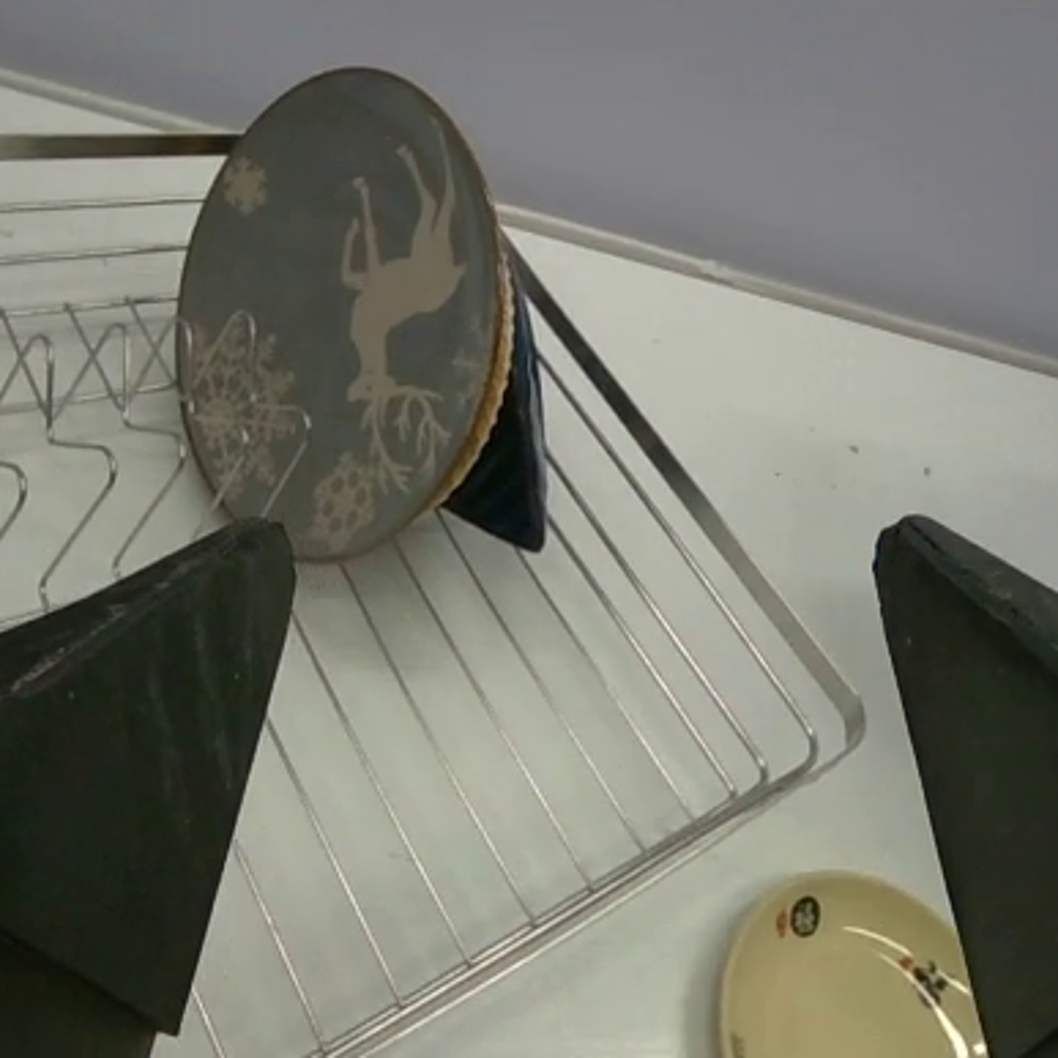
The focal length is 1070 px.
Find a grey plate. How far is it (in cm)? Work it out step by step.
Location: (340, 280)
Opposite edges: (343, 69), (343, 556)
Size in the image = 556 − 69 = 487 px
Real size ≈ 20.4 cm
Distance from the camera = focal length × real size ÷ size in the image = 1070 × 20.4 ÷ 487 = 44.8 cm
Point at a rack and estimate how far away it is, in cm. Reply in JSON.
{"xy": [512, 731], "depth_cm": 48.5}
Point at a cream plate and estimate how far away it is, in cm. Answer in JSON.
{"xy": [846, 969], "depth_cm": 47.4}
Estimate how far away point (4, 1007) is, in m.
0.083
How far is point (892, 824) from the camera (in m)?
0.541
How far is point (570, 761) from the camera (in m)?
0.487
